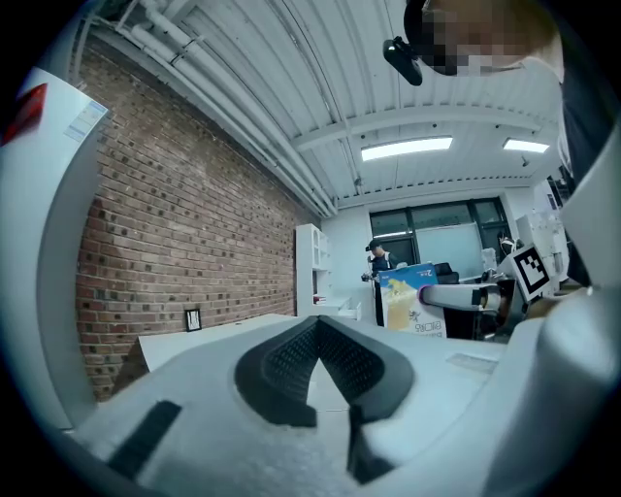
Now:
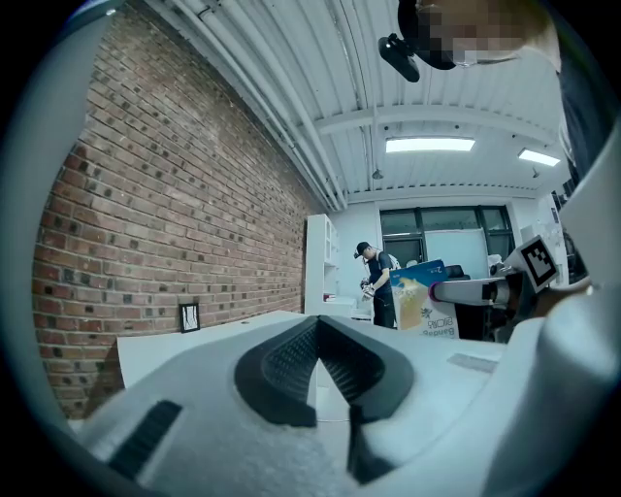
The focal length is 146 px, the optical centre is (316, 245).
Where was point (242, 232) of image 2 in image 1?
[232, 249]
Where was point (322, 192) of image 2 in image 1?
[311, 202]
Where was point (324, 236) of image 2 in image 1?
[311, 244]
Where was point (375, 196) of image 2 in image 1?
[364, 200]
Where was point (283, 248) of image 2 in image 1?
[273, 258]
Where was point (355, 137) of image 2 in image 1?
[335, 148]
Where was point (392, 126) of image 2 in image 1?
[368, 134]
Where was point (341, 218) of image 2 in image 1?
[332, 224]
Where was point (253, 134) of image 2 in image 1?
[237, 161]
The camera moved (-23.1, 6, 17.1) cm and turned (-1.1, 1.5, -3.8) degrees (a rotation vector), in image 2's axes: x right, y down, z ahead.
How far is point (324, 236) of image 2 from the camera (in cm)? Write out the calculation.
Match in image 1: (311, 244)
Lens distortion: small
Corrected for the turn = (311, 244) rotated by (1.1, -1.5, 3.8) degrees = (307, 241)
Parallax in x = 307 − 324 = -17 px
Pixels from centre = 307 − 316 = -9 px
Depth = (focal length × move right − pixels from centre × move ahead) / parallax = (146 × (-23.1) − (-9) × 17.1) / (-17) = (-3372.6 − (-153.9)) / (-17) = -3218.7 / (-17) = 189.3 cm
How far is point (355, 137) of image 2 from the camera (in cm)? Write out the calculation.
Match in image 1: (335, 148)
Lens distortion: too large to triangulate
Depth ≈ 178.0 cm
